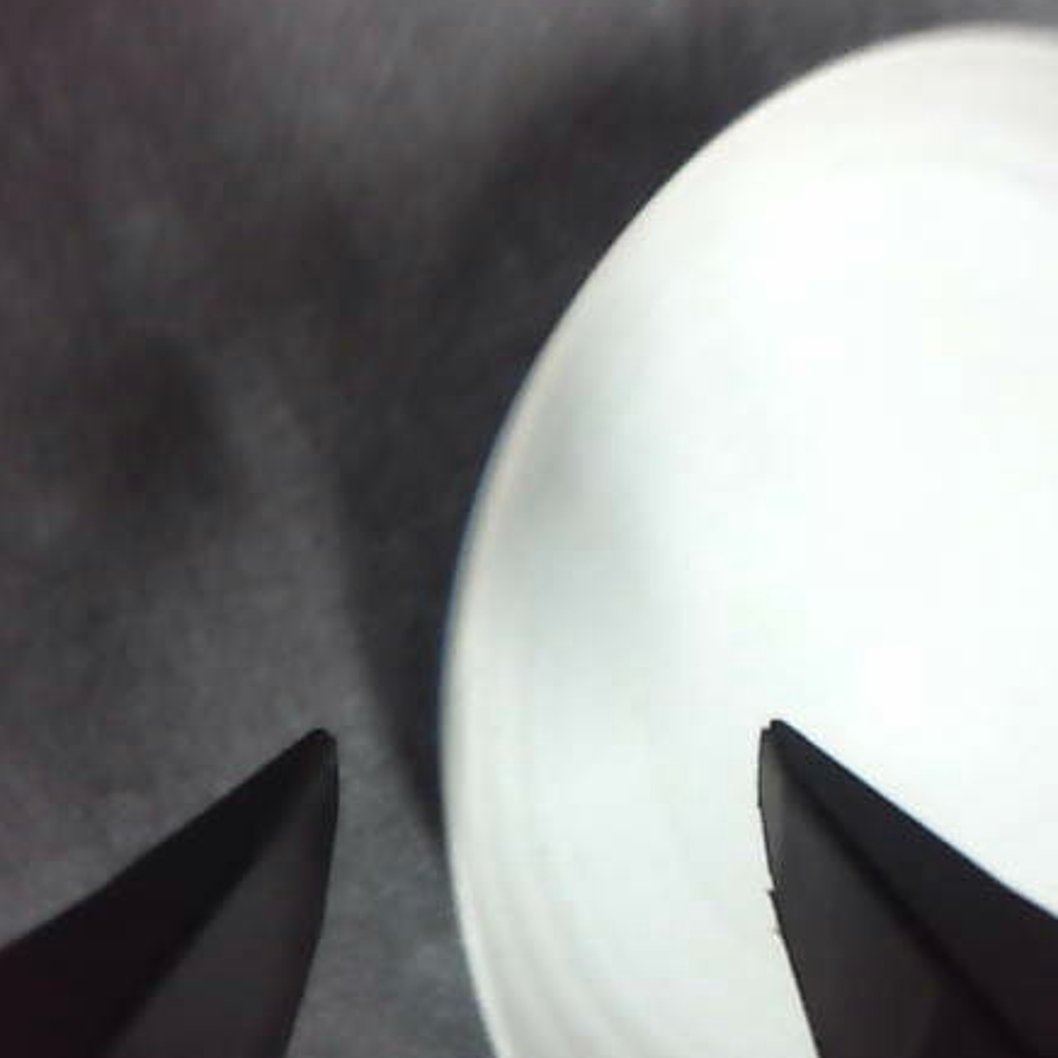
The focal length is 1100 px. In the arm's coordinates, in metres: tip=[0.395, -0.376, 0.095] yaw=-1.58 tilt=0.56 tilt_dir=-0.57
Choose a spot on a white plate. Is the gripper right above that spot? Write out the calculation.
White plate: pixel (903, 450)
Spot straight below the gripper: (468, 724)
Error right in the picture ≈ 0.083 m
Error up in the picture ≈ 0.046 m
Picture right, in the arm's axes = (cos(yaw), sin(yaw)) = (cos(-1.58), sin(-1.58)) = (-0.009, -1.000)
Picture up, in the arm's axes = (-sin(yaw), cos(yaw)) = (1.000, -0.009)
Move = error right * picture right + error up * picture up = 0.083 * (-0.009, -1.000) + 0.046 * (1.000, -0.009) = (0.045, -0.083) m
Target = tip + move = (0.395, -0.376) + (0.045, -0.083) = (0.440, -0.459) m
Length of the move = sqrt(0.045^2 + (-0.083)^2) = 0.094 m
Lined up (within 0.02 m)? 0.094 >= 0.02, so no
